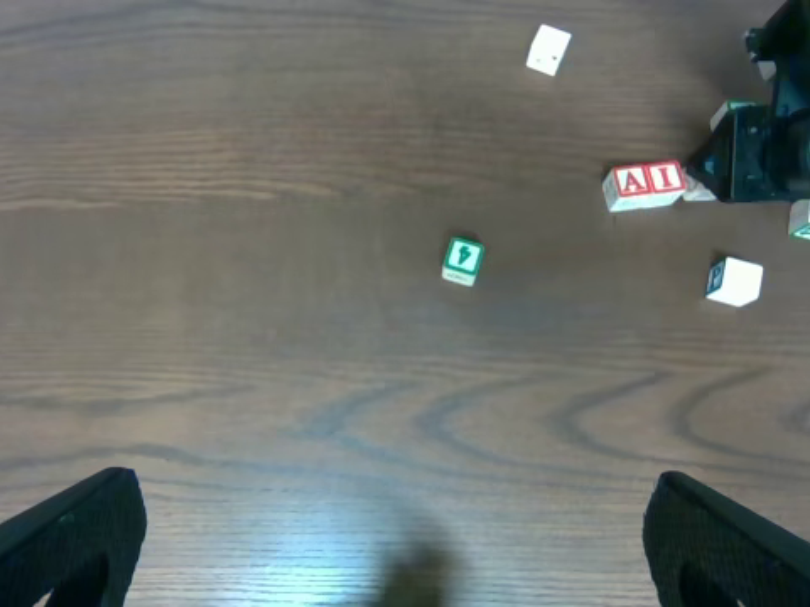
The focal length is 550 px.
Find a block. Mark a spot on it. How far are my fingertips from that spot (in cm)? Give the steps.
Where the fingertips would meet: pixel (382, 497), depth ≈ 9.5 cm
Block: pixel (734, 277), depth ≈ 45.5 cm
Forward = object depth - fingertip depth = 45.5 - 9.5 = 36.0 cm
Right of the fingertips ≈ 29.1 cm
Down from the fingertips ≈ -5.6 cm
Straight-line distance = sqrt(forward^2 + right^2 + down^2) = sqrt(36.0^2 + 29.1^2 + (-5.6)^2) = 46.6 cm
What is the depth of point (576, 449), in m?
0.455
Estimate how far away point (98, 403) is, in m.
0.487
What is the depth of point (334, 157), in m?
0.538
